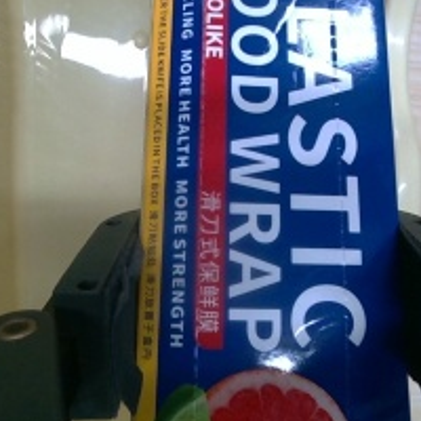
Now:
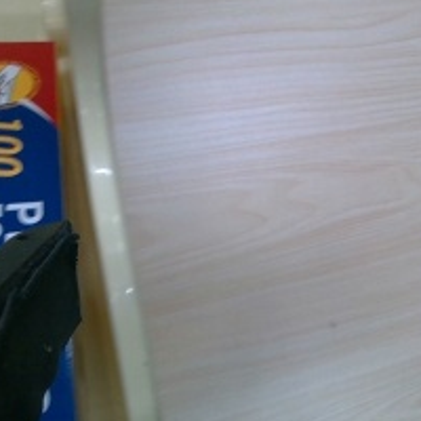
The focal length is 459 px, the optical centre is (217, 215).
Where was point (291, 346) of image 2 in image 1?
hidden
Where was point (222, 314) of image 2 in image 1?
hidden
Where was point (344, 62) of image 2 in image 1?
out of view
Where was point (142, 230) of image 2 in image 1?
hidden
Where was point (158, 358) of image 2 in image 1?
hidden
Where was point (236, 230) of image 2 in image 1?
hidden
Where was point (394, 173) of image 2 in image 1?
out of view
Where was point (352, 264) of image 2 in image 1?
out of view
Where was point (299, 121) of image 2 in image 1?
out of view
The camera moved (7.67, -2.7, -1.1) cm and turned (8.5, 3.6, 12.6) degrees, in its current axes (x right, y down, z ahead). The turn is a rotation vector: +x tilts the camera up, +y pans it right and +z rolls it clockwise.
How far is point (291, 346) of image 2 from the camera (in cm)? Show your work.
In image 1: hidden, so can't triangulate
Depth by eye ≈ 33.1 cm
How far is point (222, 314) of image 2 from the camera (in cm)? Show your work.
In image 1: hidden, so can't triangulate
Depth by eye ≈ 31.9 cm
